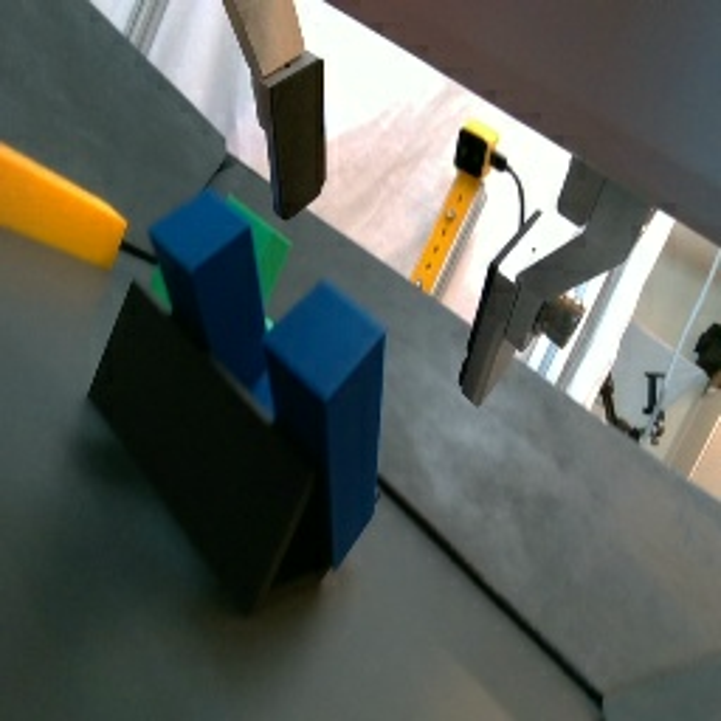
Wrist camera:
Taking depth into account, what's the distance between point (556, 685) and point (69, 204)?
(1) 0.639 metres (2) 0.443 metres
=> 2
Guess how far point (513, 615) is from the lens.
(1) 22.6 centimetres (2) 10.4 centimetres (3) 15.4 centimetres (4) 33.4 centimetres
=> 4
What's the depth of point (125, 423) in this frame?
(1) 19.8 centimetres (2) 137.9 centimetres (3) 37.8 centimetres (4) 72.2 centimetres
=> 1
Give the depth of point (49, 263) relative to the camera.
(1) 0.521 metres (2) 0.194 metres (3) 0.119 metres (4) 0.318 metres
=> 4
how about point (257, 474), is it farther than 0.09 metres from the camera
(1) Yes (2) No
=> 1
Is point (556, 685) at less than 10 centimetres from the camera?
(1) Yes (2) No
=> 2
